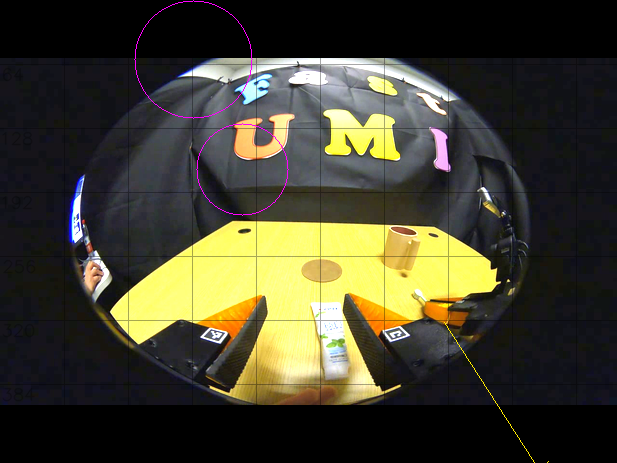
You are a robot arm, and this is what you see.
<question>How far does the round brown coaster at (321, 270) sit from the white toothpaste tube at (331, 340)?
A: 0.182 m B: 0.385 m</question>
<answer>A</answer>
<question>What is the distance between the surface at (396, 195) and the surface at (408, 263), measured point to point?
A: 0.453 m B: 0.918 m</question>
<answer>A</answer>
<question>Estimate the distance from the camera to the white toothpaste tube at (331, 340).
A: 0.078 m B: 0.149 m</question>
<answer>B</answer>
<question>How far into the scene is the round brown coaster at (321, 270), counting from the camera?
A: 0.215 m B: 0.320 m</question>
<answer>B</answer>
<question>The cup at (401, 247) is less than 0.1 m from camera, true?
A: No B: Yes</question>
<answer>A</answer>
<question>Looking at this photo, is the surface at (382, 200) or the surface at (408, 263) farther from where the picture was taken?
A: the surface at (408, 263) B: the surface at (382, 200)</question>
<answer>B</answer>
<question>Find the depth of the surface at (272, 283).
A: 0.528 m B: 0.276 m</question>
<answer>B</answer>
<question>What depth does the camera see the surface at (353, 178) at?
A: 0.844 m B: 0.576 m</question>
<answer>B</answer>
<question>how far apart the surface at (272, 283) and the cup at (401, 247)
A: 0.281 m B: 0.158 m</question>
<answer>A</answer>
